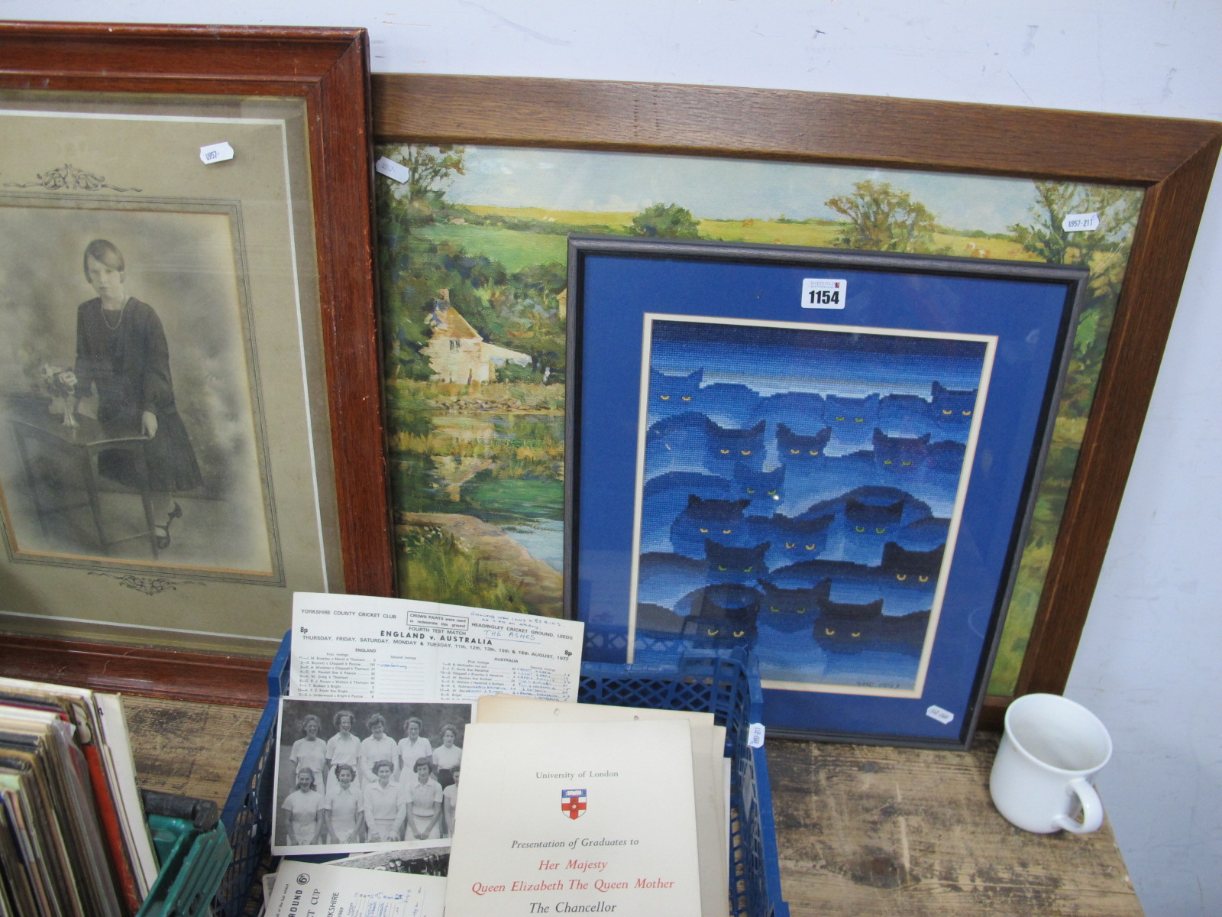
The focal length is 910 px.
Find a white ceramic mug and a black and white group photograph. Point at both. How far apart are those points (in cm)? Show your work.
White ceramic mug: pixel (1050, 766), depth ≈ 64.8 cm
Black and white group photograph: pixel (366, 774), depth ≈ 64.0 cm
Difference in the image plane ≈ 48.4 cm
Depth difference = 64.8 − 64.0 = 0.8 cm
Distance = √(difference in the image plane² + depth difference²) = √(48.4² + 0.8²) = 48.4 cm
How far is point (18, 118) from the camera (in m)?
0.61
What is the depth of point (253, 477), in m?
0.69
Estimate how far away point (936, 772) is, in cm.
70.9
